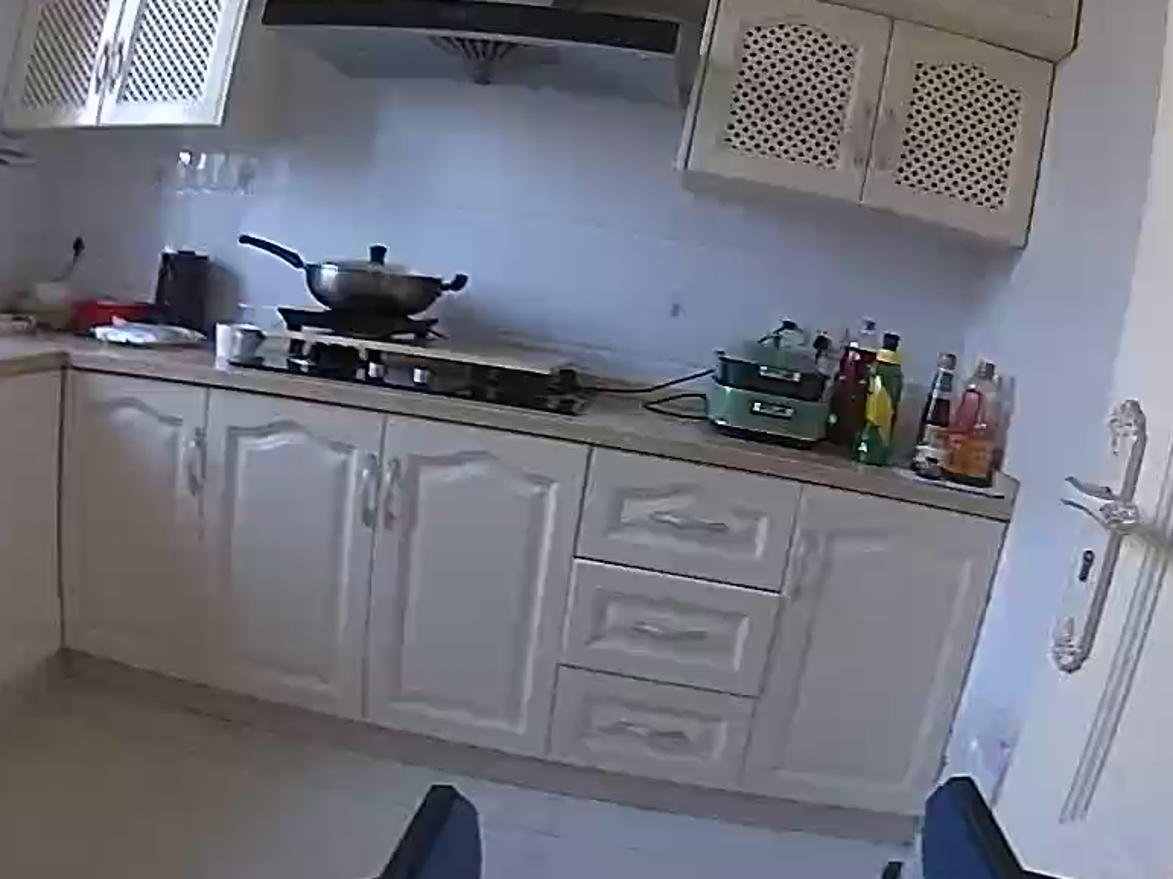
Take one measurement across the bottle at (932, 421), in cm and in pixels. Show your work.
Actual size ≈ 24.5 cm
Edges: (923, 475), (945, 353)
Apparent size = √((945 − 923)² + (475 − 353)²) = 124 px
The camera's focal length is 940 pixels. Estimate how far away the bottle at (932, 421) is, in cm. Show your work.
Distance from the camera = focal length × actual size ÷ apparent size = 940 × 24.5 ÷ 124 = 185.7 cm
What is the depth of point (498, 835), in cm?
164.5
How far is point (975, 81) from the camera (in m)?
1.71
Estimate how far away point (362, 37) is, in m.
1.62
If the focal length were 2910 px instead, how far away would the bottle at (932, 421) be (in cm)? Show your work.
Distance from the camera = focal length × actual size ÷ apparent size = 2910 × 24.5 ÷ 124 = 575.0 cm
